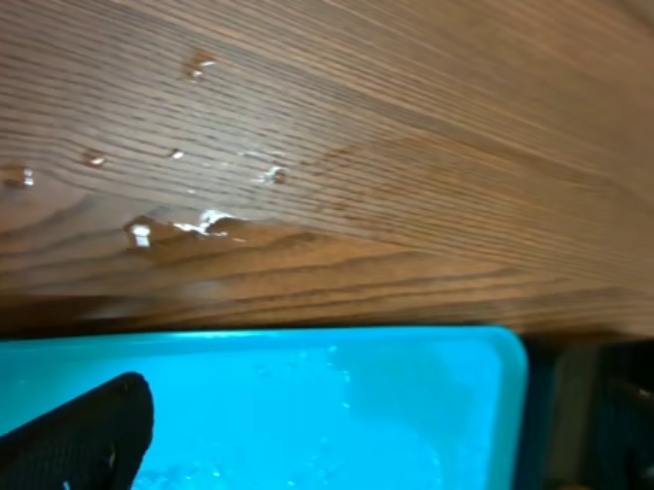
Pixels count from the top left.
**Question:** Distance the end effector must still advance to come level with the turquoise tray located at (354, 409)?
**Answer:** 15.2 cm

**Question:** From the camera's perspective on the wrist, up or down to point at the turquoise tray located at (354, 409)?
**Answer:** Down

**Question:** What lateral correction lines the TCP up with the turquoise tray located at (354, 409)?
**Answer:** 1.3 cm left

